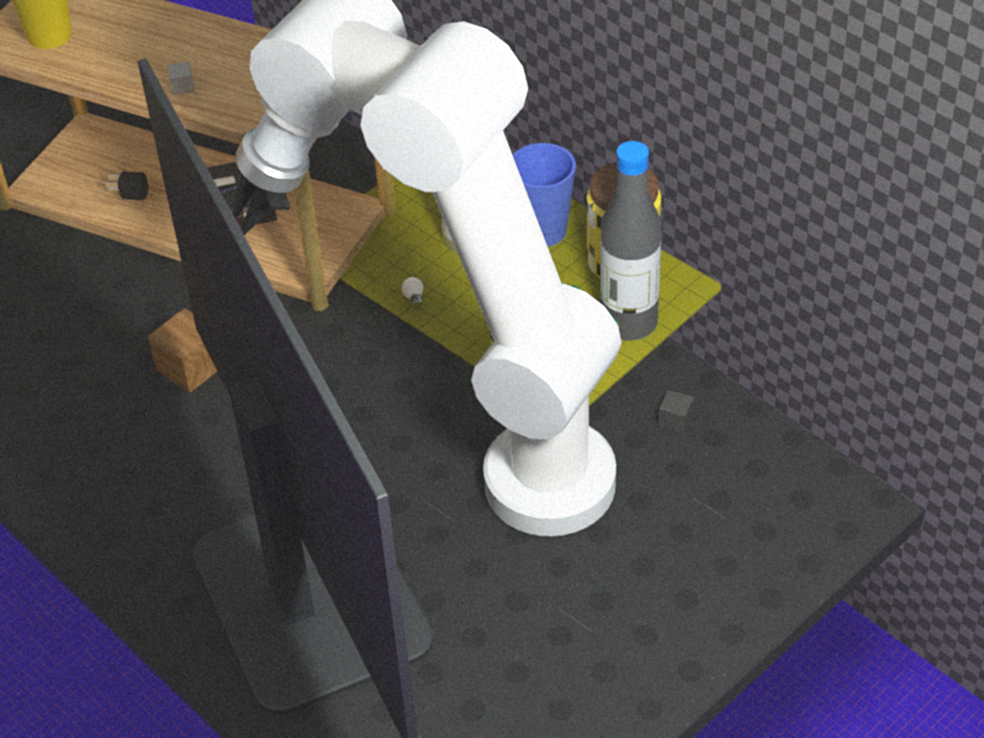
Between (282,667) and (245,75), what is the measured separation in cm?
62.1

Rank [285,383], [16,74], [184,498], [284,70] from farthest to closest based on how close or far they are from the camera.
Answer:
1. [16,74]
2. [184,498]
3. [284,70]
4. [285,383]

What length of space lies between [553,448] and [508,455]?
9.2 centimetres

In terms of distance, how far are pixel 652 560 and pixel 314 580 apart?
31.6 centimetres

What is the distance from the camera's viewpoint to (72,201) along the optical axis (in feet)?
6.986

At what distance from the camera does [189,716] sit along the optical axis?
2604mm

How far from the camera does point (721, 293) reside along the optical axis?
2.502 metres

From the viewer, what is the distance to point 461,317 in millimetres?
2004

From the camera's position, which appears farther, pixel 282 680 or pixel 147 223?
pixel 147 223

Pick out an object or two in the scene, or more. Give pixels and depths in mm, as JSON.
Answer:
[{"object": "cube", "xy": [676, 411], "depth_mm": 1870}, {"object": "bulb", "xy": [413, 291], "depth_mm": 2007}]

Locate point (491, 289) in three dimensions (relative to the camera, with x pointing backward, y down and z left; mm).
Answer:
(-1628, -68, 0)

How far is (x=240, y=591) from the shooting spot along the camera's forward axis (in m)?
1.763

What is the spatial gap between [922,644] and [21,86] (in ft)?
4.574

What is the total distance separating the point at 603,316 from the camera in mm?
1705

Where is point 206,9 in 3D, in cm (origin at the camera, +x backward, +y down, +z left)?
(-369.3, -69.8, 55.4)

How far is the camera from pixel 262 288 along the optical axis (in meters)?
1.416

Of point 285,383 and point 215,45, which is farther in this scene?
point 215,45

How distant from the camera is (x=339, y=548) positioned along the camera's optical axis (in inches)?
58.70
